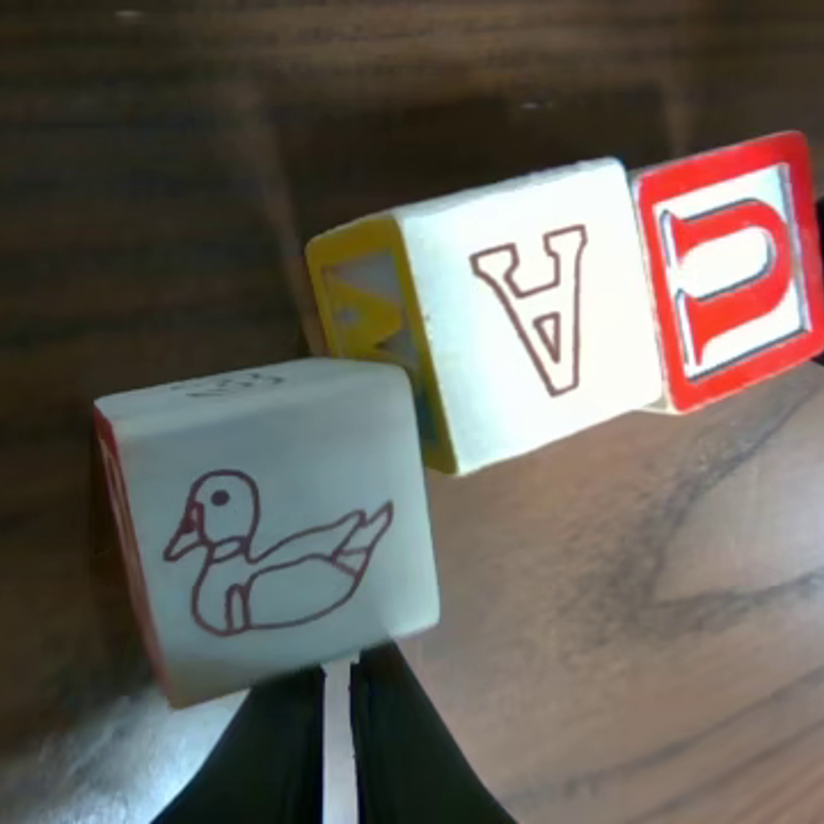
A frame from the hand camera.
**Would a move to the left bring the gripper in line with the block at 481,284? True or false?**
False

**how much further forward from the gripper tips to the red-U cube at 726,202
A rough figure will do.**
2 cm

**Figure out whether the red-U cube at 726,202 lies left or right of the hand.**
Right

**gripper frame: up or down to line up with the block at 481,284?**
Up

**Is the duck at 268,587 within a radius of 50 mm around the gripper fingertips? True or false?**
True

